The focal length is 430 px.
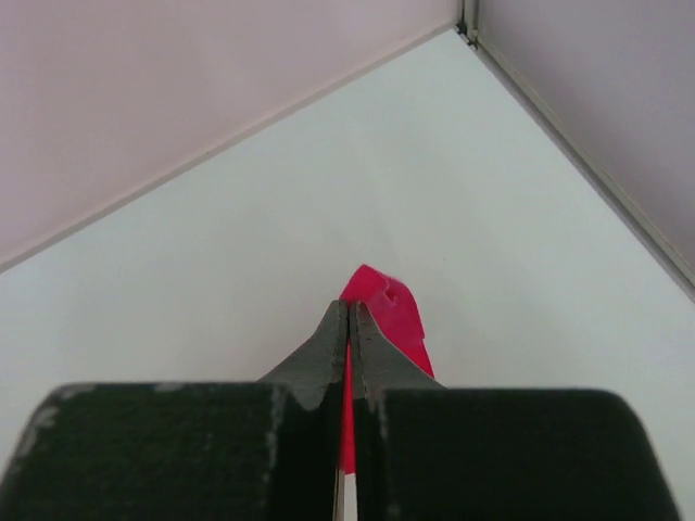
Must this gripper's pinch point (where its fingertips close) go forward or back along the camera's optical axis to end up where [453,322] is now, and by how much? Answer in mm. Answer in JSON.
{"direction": "forward", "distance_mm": 345}

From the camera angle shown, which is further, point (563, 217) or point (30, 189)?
point (30, 189)

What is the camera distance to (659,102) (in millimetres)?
419

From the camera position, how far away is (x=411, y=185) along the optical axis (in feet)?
1.869

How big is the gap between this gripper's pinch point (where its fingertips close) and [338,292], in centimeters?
38.8

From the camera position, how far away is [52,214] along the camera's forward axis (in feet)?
2.141

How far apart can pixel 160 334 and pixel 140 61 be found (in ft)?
1.155

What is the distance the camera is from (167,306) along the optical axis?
1.925 feet

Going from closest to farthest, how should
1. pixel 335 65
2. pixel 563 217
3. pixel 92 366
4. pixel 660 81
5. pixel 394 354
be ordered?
pixel 394 354, pixel 660 81, pixel 563 217, pixel 92 366, pixel 335 65

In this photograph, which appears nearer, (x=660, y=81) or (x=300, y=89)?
(x=660, y=81)

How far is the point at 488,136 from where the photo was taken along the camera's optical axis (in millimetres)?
573

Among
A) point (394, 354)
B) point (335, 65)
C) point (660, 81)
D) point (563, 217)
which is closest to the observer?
point (394, 354)

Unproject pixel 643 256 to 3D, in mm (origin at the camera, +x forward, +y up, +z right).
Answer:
(476, 8, 330)

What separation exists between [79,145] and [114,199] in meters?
0.112

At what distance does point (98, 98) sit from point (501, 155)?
1.726 ft

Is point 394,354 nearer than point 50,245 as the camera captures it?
Yes

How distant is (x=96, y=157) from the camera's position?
0.606 metres

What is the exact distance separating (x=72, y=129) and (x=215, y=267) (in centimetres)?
26.0

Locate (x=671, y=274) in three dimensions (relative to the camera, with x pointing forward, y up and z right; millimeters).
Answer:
(468, -12, 356)

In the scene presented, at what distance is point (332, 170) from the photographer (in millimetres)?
605

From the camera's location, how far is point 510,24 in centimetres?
58.1

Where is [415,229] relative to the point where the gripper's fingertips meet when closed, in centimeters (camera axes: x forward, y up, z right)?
(39.5, 6.0, 8.2)

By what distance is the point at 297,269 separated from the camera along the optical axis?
56.1 centimetres

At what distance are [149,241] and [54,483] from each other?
67.2 cm

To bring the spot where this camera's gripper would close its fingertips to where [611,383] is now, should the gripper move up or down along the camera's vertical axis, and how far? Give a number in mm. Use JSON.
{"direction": "down", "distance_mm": 108}

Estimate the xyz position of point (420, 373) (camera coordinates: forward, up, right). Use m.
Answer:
(0.087, -0.023, 0.014)

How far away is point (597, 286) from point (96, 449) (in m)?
0.533
